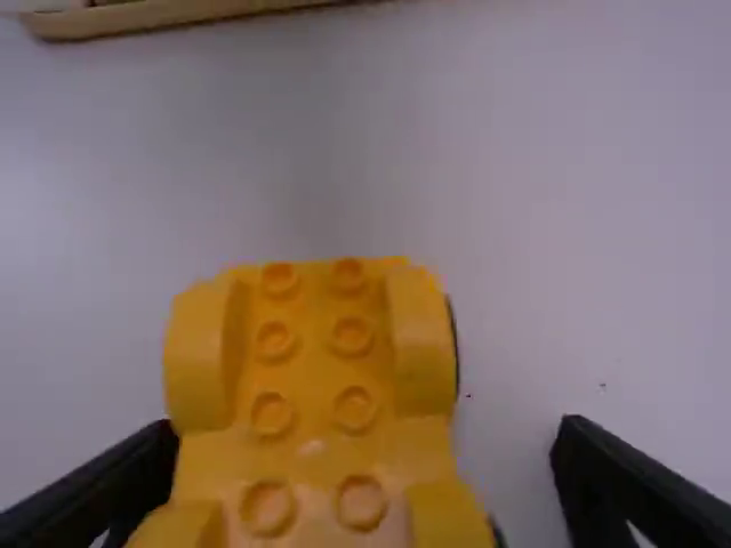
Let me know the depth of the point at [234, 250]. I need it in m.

0.140 m.

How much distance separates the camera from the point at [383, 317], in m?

0.089 m.

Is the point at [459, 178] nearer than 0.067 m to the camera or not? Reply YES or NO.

NO.

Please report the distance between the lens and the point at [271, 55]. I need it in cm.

21.8 cm.

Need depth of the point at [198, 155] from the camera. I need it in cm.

17.1 cm.

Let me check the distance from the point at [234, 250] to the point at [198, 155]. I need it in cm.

5.4 cm.

